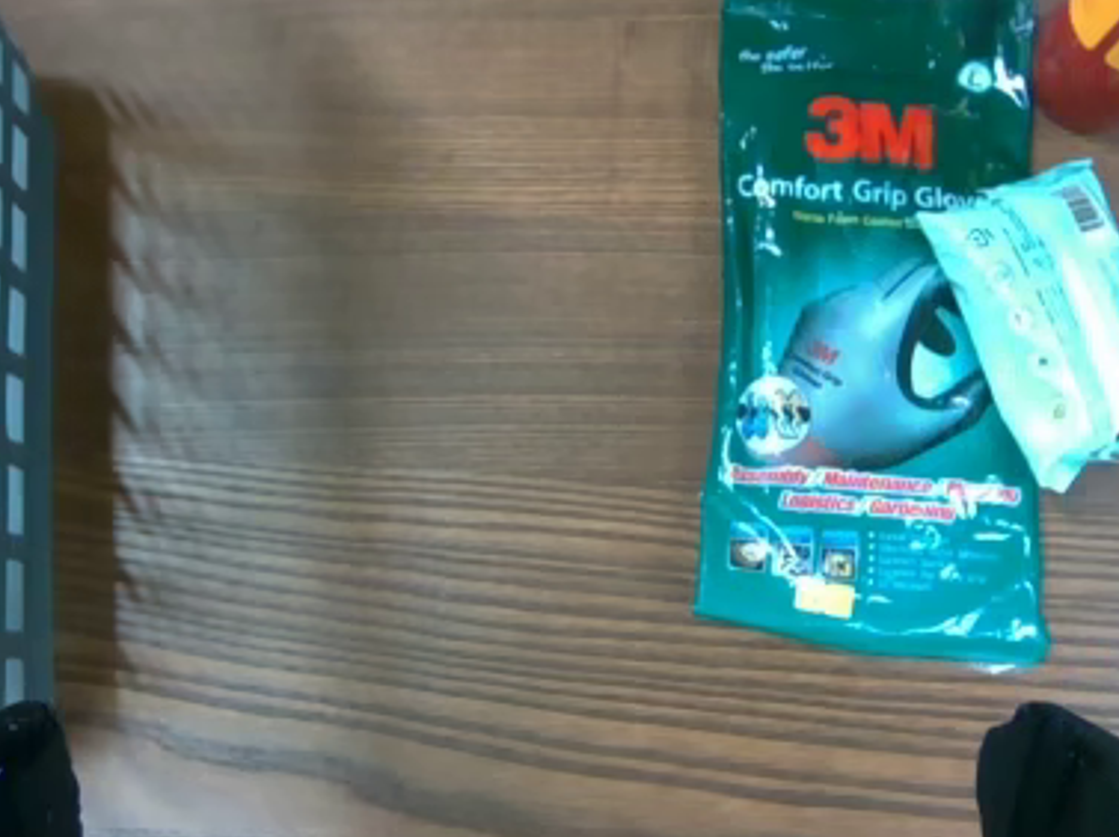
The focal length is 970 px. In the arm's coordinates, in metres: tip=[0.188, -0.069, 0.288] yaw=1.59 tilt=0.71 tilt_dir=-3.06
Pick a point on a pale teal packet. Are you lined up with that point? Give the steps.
Pale teal packet: pixel (1031, 250)
Spot straight below the gripper: (560, 686)
Offset right in the picture ≈ 0.186 m
Offset up in the picture ≈ 0.169 m
Picture right, in the arm's axes = (cos(yaw), sin(yaw)) = (cos(1.59), sin(1.59)) = (-0.019, 1.000)
Picture up, in the arm's axes = (-sin(yaw), cos(yaw)) = (-1.000, -0.019)
Move = offset right × picture right + offset up × picture up = 0.186 × (-0.019, 1.000) + 0.169 × (-1.000, -0.019) = (-0.173, 0.183) m
New position = tip + move = (0.188, -0.069) + (-0.173, 0.183) = (0.015, 0.114) m
Length of the move = √((-0.173)² + 0.183²) = 0.252 m
Lined up (within 0.02 m)? 0.252 ≥ 0.02, so no
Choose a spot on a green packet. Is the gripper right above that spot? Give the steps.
Green packet: pixel (874, 506)
Spot straight below the gripper: (560, 686)
Offset right in the picture ≈ 0.123 m
Offset up in the picture ≈ 0.071 m
Picture right, in the arm's axes = (cos(yaw), sin(yaw)) = (cos(1.59), sin(1.59)) = (-0.019, 1.000)
Picture up, in the arm's axes = (-sin(yaw), cos(yaw)) = (-1.000, -0.019)
Move = offset right × picture right + offset up × picture up = 0.123 × (-0.019, 1.000) + 0.071 × (-1.000, -0.019) = (-0.073, 0.122) m
New position = tip + move = (0.188, -0.069) + (-0.073, 0.122) = (0.115, 0.053) m
Length of the move = √((-0.073)² + 0.122²) = 0.142 m
Lined up (within 0.02 m)? 0.142 ≥ 0.02, so no
